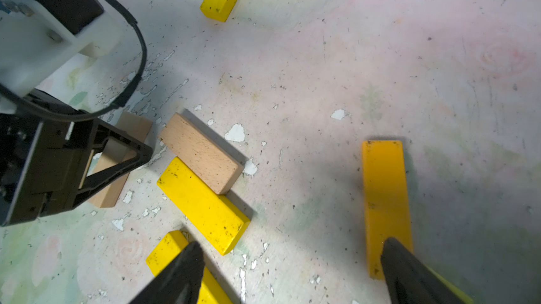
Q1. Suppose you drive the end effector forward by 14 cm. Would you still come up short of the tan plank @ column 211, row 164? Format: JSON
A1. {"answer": false}

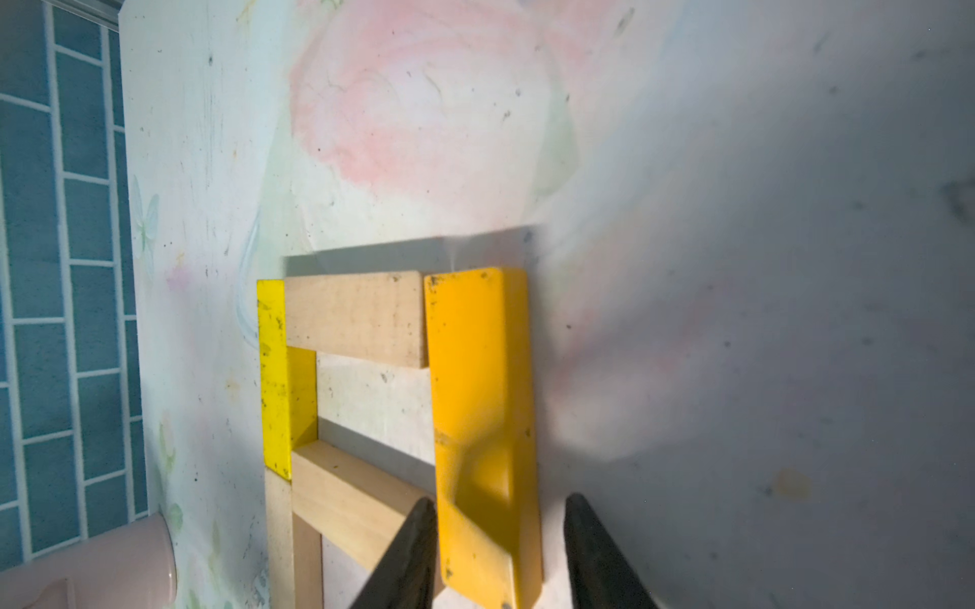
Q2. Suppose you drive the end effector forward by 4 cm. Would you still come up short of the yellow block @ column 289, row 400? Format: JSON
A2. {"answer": true}

